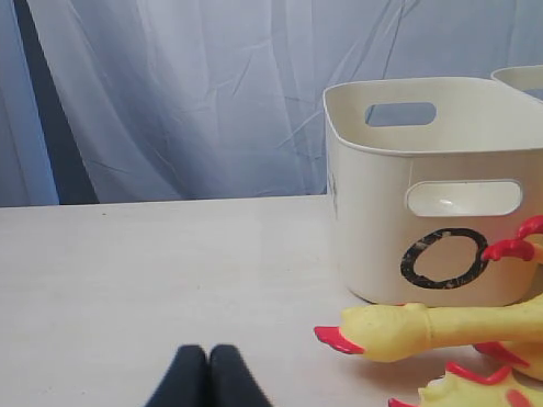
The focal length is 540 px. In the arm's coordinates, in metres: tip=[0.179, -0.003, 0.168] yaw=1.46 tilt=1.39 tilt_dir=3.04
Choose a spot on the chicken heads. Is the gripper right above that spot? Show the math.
Chicken heads: pixel (403, 329)
Spot straight below the gripper: below the image
Gap right in the image ≈ 0.124 m
Gap up in the image ≈ 0.192 m
Image right, in the arm's axes = (cos(yaw), sin(yaw)) = (cos(1.46), sin(1.46)) = (0.111, 0.994)
Image up, in the arm's axes = (-sin(yaw), cos(yaw)) = (-0.994, 0.111)
Move = gap right × image right + gap up × image up = 0.124 × (0.111, 0.994) + 0.192 × (-0.994, 0.111) = (-0.177, 0.145) m
Target = tip + move = (0.179, -0.003) + (-0.177, 0.145) = (0.002, 0.142) m
Length of the move = √((-0.177)² + 0.145²) = 0.229 m
Lined up (within 0.02 m)? 0.229 ≥ 0.02, so no
